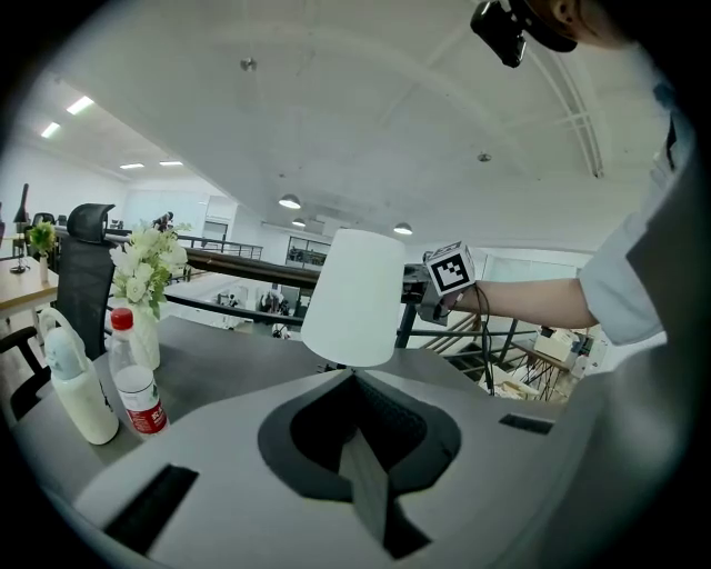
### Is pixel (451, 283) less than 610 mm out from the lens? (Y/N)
Y

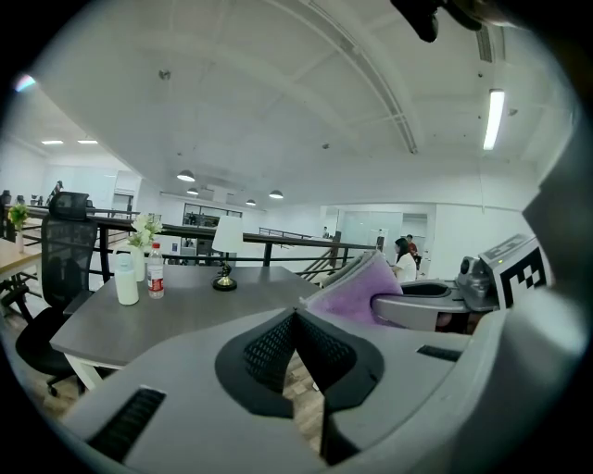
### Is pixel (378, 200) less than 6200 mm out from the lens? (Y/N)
Y

